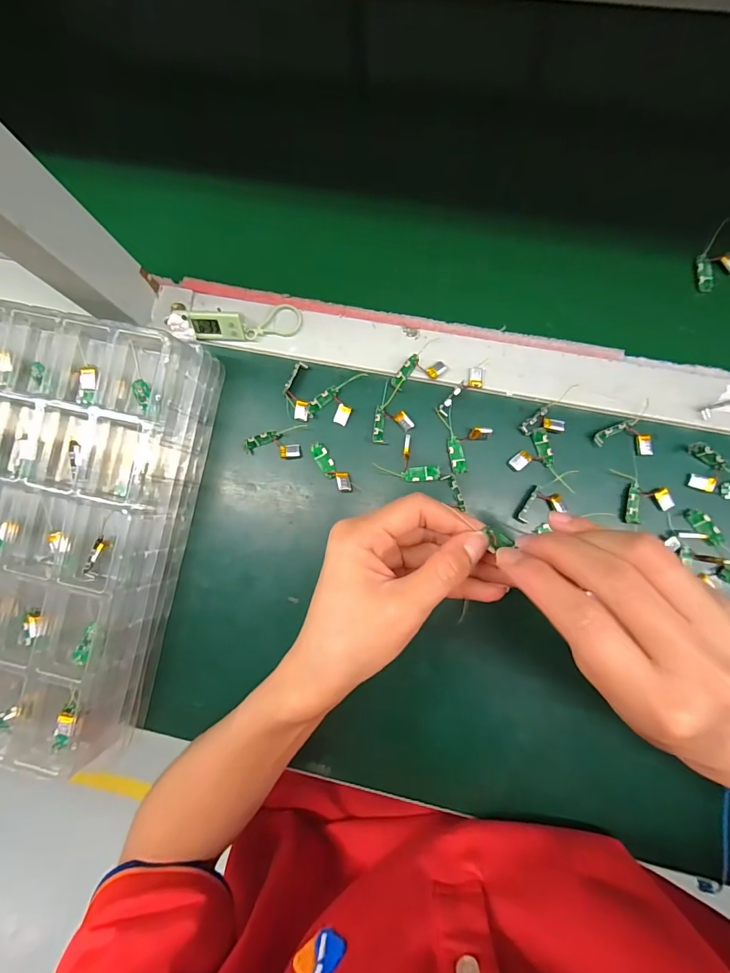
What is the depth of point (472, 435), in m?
0.308
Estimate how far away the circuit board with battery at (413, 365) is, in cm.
32.2
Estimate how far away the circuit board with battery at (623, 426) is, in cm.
30.6
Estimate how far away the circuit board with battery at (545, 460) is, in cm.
30.7
